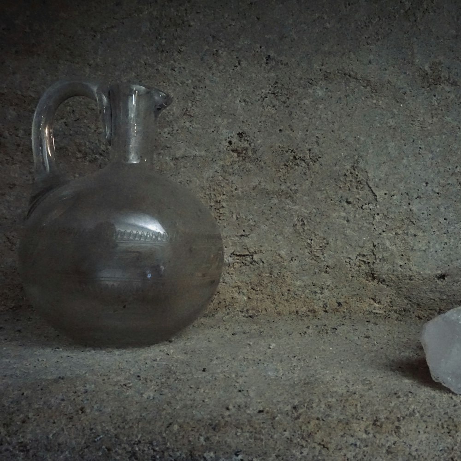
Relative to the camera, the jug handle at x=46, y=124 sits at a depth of 59.0 centimetres.
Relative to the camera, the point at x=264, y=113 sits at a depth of 68.1 centimetres.
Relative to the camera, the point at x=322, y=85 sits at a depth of 68.1 centimetres.
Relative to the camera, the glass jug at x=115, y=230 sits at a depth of 52.6 centimetres.
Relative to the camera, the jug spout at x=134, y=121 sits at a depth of 57.9 centimetres.
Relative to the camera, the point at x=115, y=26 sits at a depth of 67.7 centimetres.
